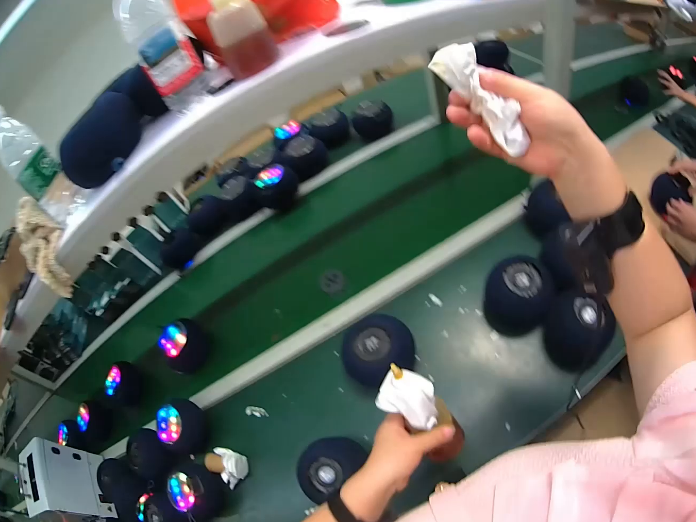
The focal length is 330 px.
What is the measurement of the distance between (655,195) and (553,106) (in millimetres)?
666

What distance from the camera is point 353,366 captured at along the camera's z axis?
57.0 cm

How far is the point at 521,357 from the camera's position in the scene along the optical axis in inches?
20.91

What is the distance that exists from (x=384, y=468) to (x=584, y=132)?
0.373 m

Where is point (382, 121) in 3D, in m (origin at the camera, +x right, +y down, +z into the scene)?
(0.097, -0.427, 0.932)

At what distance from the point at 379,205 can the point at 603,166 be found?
0.782 m

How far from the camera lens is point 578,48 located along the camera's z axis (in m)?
0.938

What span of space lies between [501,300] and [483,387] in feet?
0.553

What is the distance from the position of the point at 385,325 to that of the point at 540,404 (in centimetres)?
32.2

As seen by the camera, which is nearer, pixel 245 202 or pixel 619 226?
pixel 619 226

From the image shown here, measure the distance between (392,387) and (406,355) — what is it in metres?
0.214

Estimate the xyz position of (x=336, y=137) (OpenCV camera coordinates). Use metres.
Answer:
(-0.045, -0.397, 1.006)

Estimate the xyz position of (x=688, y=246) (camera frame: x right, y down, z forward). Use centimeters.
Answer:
(76.5, -4.8, 43.5)

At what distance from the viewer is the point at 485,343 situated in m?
0.575

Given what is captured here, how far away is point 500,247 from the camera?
68.2 cm

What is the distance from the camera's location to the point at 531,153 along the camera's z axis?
0.219 meters

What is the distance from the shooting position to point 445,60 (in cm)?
20.4

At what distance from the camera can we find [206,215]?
0.958m

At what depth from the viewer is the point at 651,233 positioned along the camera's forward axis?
0.201 metres
